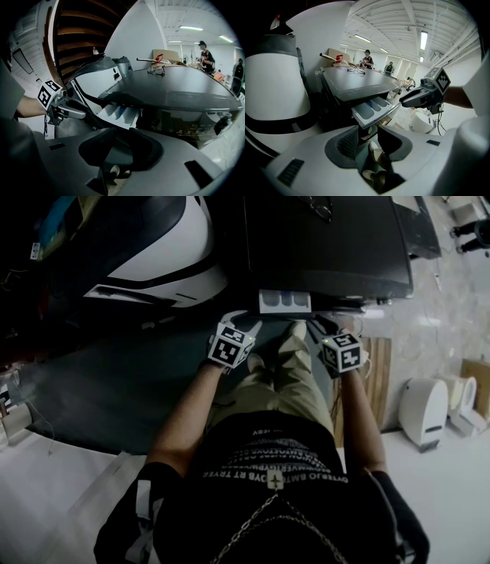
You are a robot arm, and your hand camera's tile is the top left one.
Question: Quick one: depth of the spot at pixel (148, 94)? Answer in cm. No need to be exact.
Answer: around 16 centimetres

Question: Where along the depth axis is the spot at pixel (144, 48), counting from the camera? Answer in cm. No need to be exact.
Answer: around 100 centimetres

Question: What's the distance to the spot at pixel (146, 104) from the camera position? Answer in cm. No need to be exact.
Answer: around 13 centimetres

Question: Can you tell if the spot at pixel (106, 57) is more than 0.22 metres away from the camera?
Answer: yes

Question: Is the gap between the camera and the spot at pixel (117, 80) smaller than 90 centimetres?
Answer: yes

